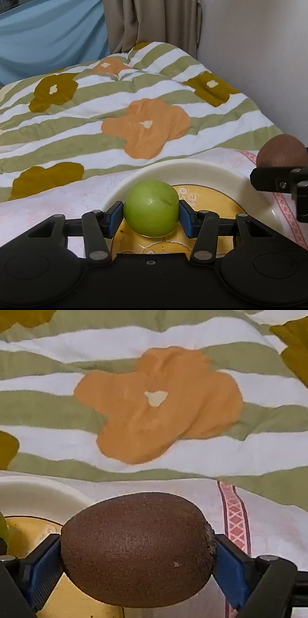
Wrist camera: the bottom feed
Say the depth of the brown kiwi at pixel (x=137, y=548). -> Approx. 11.6 centimetres.
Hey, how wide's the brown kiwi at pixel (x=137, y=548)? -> Approx. 5.6 centimetres.
